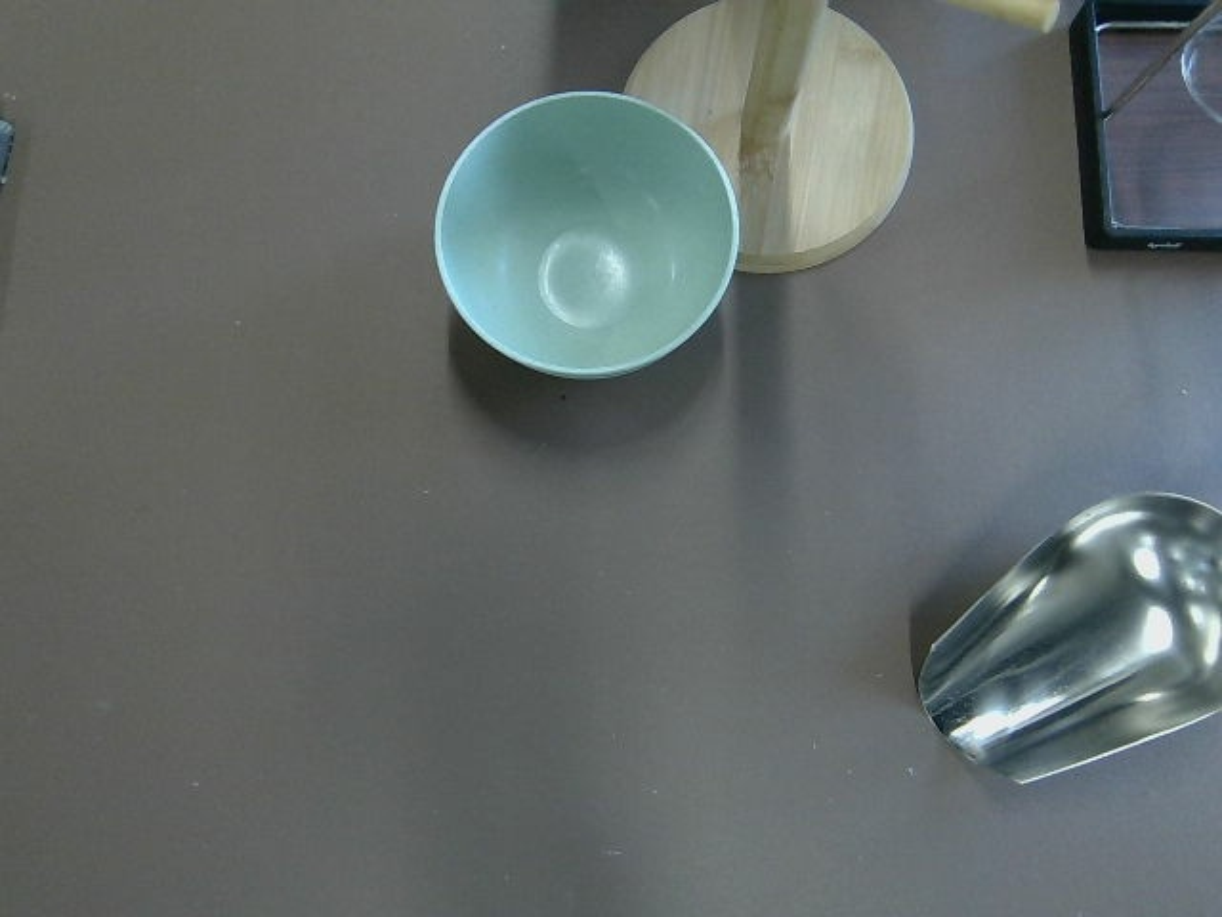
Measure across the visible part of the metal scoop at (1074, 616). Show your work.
True span ≈ 9.4 cm
Opposite edges: (1046, 538), (1124, 750)
Span in the image = sqrt((1124 - 1046)^2 + (750 - 538)^2) = 226 px
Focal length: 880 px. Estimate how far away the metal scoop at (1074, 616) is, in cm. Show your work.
Depth = focal length * true span / span in the image = 880 * 9.4 / 226 = 36.6 cm
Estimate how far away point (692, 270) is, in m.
0.417
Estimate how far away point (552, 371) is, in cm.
37.8
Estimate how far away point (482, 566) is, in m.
0.420
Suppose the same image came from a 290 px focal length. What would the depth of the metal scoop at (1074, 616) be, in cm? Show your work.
Depth = focal length * true span / span in the image = 290 * 9.4 / 226 = 12.1 cm
